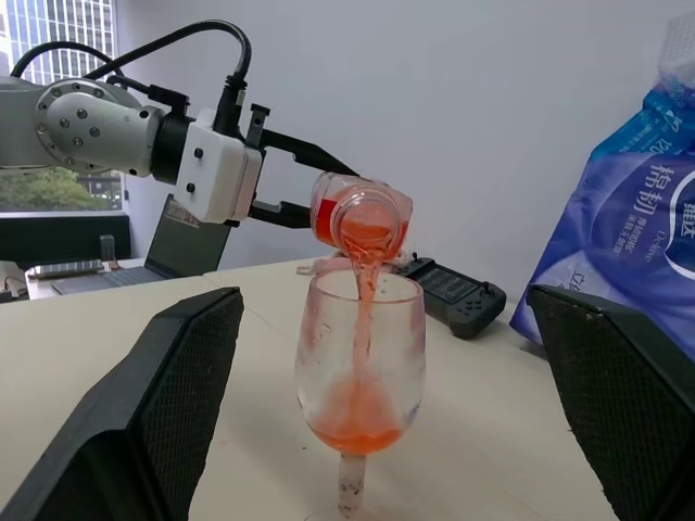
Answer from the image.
Judging by eye, the spot at (302,348) is 8.8 inches from the camera.
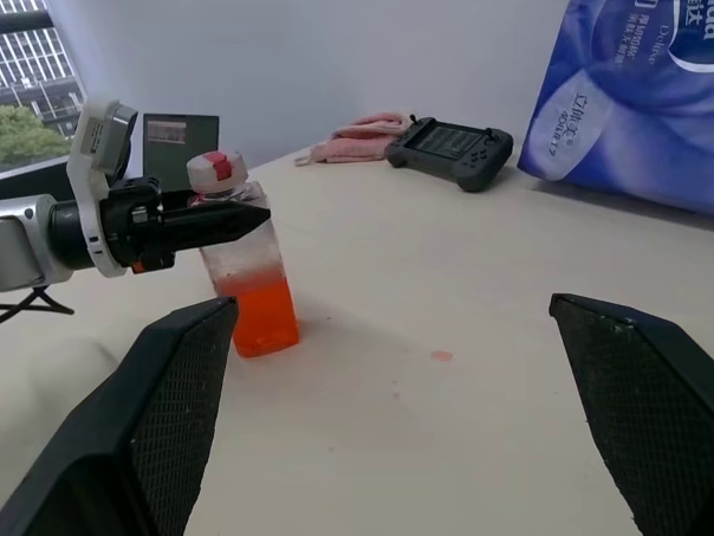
Judging by eye, the spot at (546,205) is 21.1 inches from the camera.
